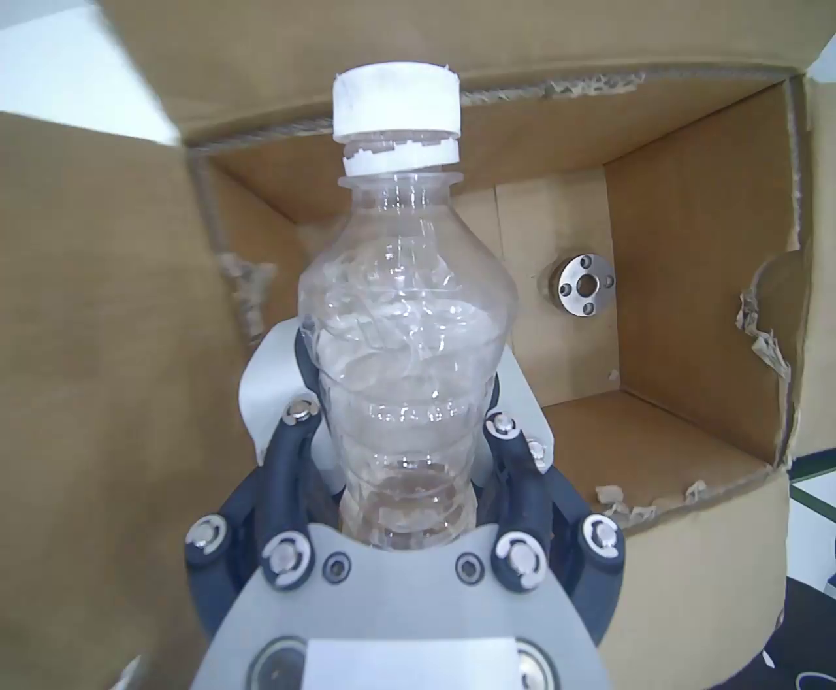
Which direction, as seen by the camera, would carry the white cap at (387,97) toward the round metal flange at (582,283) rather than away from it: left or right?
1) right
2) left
1
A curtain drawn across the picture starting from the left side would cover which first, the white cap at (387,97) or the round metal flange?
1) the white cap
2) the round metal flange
1
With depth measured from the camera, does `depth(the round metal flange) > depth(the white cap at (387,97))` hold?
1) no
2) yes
2
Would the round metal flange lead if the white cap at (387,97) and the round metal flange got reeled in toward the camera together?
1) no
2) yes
1
